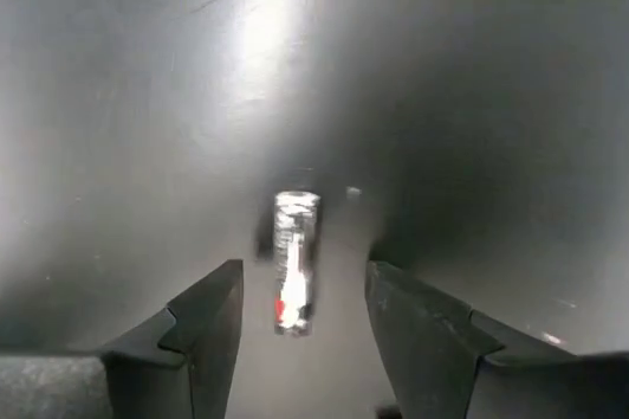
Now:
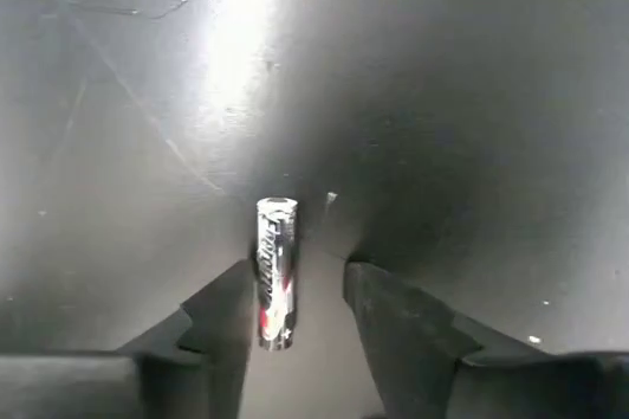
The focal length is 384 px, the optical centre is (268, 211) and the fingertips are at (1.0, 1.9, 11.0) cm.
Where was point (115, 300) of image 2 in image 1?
[138, 282]
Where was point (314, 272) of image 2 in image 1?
[333, 263]
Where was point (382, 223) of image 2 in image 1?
[399, 218]
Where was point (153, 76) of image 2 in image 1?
[181, 71]
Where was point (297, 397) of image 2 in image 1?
[312, 381]
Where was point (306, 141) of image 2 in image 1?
[325, 137]
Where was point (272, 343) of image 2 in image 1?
[289, 331]
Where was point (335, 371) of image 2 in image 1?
[349, 358]
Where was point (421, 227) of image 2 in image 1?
[442, 225]
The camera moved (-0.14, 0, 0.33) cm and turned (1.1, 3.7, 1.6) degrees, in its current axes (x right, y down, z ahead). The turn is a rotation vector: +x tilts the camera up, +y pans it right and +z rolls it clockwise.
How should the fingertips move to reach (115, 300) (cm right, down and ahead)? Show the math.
Match in image 1: (138, 282)
Lens distortion: small
Corrected for the turn = (138, 282) rotated by (-1.1, -3.7, -1.6) degrees = (111, 296)
Parallax in x = 111 - 115 = -4 px, too small to triangulate
Depth by eye: about 12.1 cm
Right of the camera = (x - centre x) * depth / focal length = (115 - 268) * 12.1 / 384 = -4.8 cm
Down from the camera = (y - centre y) * depth / focal length = (300 - 211) * 12.1 / 384 = 2.8 cm
Offset = (right, down, depth) - fingertips = (-4.8, 2.8, 12.1) - (1.0, 1.9, 11.0) = (-5.8, 0.9, 1.1) cm
Between the fingers? no
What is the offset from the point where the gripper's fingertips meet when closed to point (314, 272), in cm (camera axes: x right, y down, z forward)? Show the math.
Match in image 1: (333, 263)
Lens distortion: small
Corrected for the turn = (333, 263) rotated by (-1.1, -3.7, -1.6) degrees = (309, 269)
Parallax in x = 309 - 314 = -5 px, too small to triangulate
Depth by eye: about 10.3 cm
Right of the camera = (x - centre x) * depth / focal length = (314 - 268) * 10.3 / 384 = 1.2 cm
Down from the camera = (y - centre y) * depth / focal length = (272 - 211) * 10.3 / 384 = 1.6 cm
Offset = (right, down, depth) - fingertips = (1.2, 1.6, 10.3) - (1.0, 1.9, 11.0) = (0.2, -0.3, -0.7) cm
Between the fingers? yes
